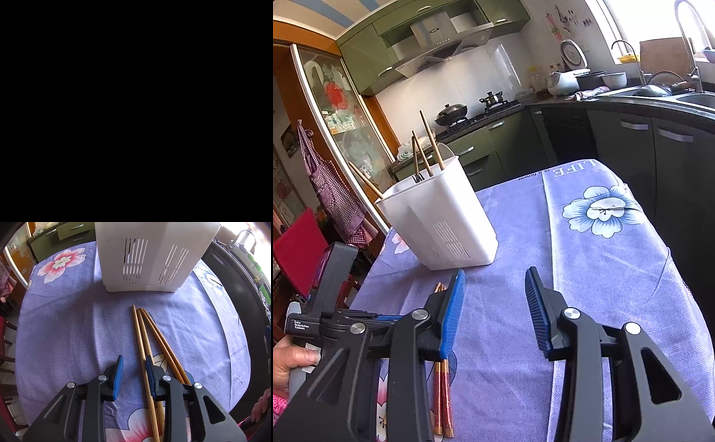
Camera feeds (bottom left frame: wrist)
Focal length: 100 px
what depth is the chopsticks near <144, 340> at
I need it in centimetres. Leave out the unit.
14.0
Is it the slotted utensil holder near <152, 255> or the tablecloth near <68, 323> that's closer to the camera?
slotted utensil holder
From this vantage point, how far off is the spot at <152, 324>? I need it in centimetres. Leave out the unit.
14.6
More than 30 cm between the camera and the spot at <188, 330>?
no
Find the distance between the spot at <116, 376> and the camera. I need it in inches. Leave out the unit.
3.4
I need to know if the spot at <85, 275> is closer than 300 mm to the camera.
yes
